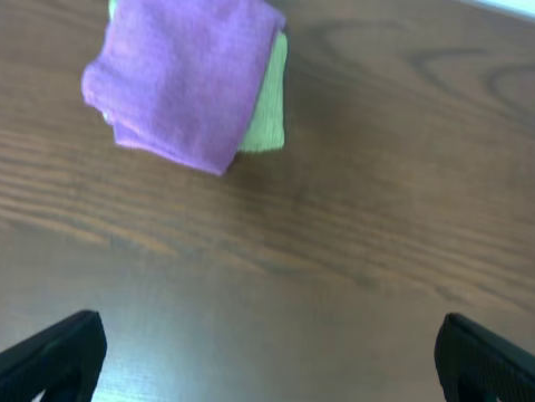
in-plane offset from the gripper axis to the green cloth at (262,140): 0.4 centimetres to the left, 2.2 centimetres down
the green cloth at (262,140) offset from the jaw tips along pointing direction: 24.5 centimetres
